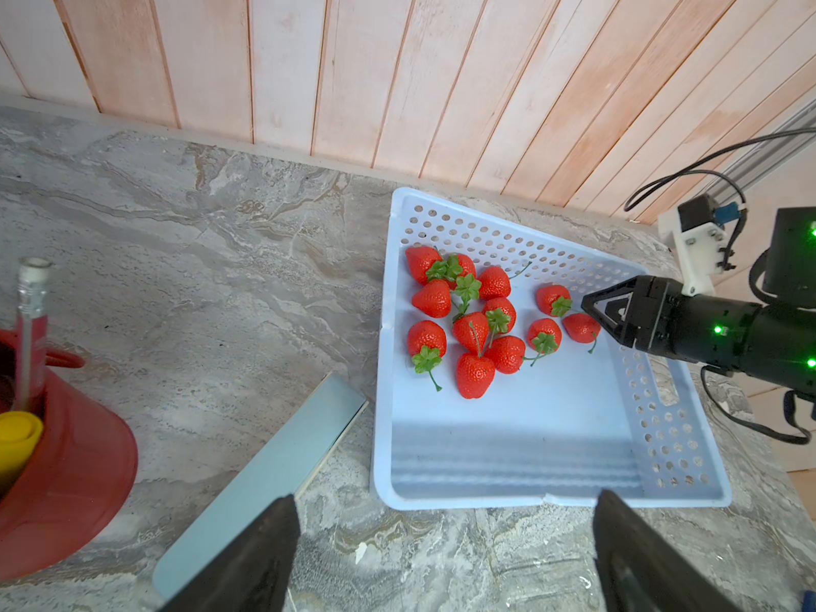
fingertips to the flat pale-blue board at (272,466) (cm):
15.7
the light-blue perforated basket at (383,371) lateral side vs the fingertips:
left
measured fingertip distance to the red pencil cup at (69,476) (cm):
17.9
the light-blue perforated basket at (383,371) depth along approach from the gripper tips (cm):
12.9
